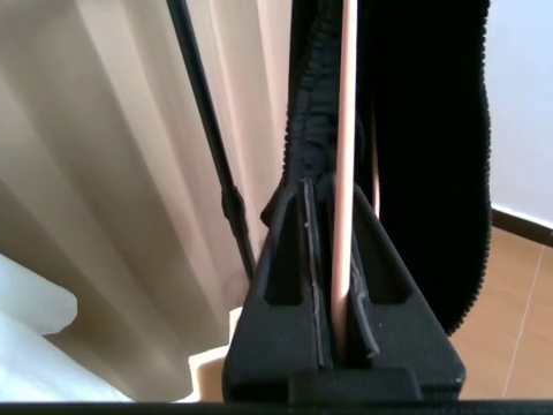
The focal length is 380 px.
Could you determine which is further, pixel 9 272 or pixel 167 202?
pixel 167 202

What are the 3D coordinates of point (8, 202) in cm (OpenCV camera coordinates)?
(-37.7, -0.7, 53.8)

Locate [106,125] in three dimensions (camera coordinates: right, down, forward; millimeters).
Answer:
(-281, -137, 629)

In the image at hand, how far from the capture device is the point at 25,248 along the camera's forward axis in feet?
1.886

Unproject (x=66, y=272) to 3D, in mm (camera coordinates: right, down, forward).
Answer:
(-357, 111, 645)

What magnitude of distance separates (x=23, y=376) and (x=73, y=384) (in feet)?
0.370

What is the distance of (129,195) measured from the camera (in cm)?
71.8

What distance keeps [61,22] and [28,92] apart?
107 mm

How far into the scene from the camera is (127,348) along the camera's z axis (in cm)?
83.8

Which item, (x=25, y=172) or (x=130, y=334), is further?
(x=130, y=334)

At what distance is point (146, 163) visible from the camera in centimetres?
72.2

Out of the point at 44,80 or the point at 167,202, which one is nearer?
the point at 44,80

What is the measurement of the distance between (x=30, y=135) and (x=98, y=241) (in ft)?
0.736

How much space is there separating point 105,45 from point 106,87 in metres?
0.063

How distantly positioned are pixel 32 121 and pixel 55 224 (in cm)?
16.4

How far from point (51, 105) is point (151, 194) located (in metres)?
0.249

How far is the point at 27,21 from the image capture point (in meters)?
0.489

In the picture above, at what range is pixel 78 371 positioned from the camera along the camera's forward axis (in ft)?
2.034

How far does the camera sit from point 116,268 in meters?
0.750

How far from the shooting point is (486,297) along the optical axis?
4.599 feet

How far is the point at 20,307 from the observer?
0.497 metres
